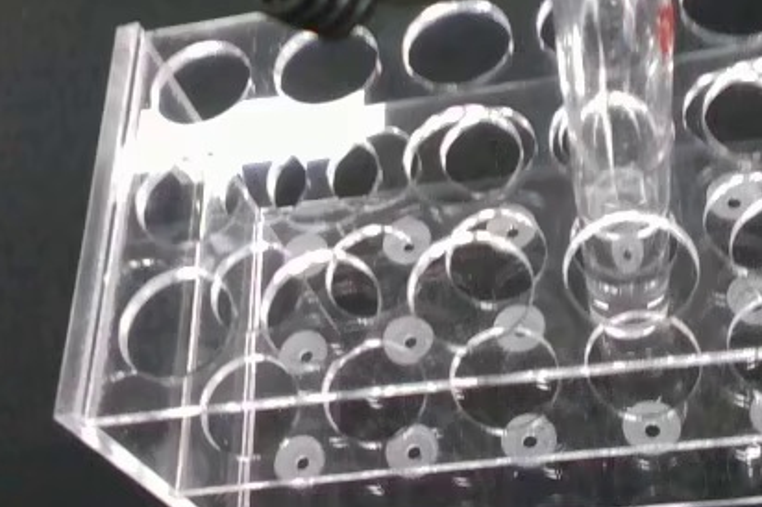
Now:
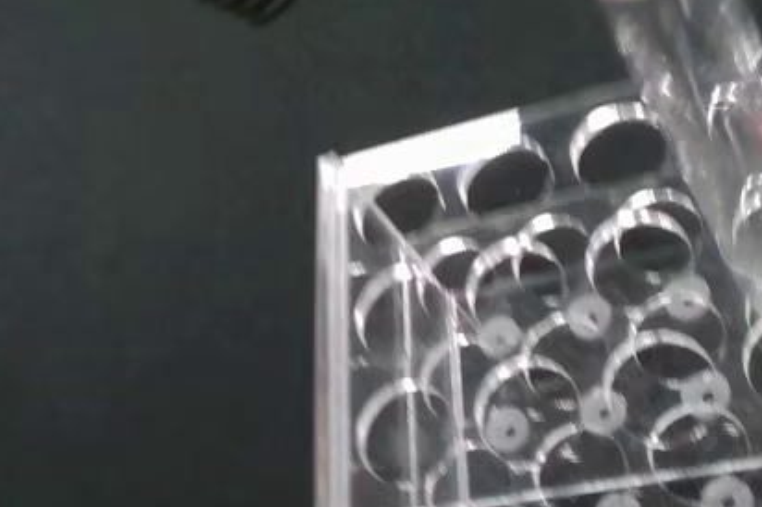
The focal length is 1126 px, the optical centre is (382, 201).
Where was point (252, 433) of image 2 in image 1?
[16, 340]
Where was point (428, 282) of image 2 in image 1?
[232, 178]
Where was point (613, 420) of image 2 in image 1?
[417, 351]
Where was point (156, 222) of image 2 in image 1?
out of view
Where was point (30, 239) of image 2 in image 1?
out of view
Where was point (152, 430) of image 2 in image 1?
out of view
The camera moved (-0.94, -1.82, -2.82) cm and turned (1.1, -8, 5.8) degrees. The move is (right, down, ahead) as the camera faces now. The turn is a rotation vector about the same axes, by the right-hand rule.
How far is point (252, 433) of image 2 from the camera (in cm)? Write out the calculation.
Match in image 1: (16, 340)
Lens distortion: small
Without the rotation = (16, 340) rotated by (-1.1, 8, -5.8) degrees = (199, 384)
Shift in x = 199 - 252 = -53 px
Pixels from centre = 199 - 382 = -183 px
Depth = (focal length × move right - pixels from centre × move ahead) / shift = (1126 × (-0.94) - (-183) × (-2.82)) / (-53) = (-1058.44 - 516.06) / (-53) = -1574.5 / (-53) = 29.7 cm
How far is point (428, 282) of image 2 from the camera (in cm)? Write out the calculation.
Match in image 1: (232, 178)
Lens distortion: small
Without the rotation = (232, 178) rotated by (-1.1, 8, -5.8) degrees = (389, 207)
Shift in y = 207 - 282 = -75 px
Pixels from centre = 207 - 201 = 6 px
Depth = (focal length × move down - pixels from centre × move ahead) / shift = (1126 × (-1.82) - 6 × (-2.82)) / (-75) = (-2049.32 - (-16.92)) / (-75) = -2032.4 / (-75) = 27.1 cm
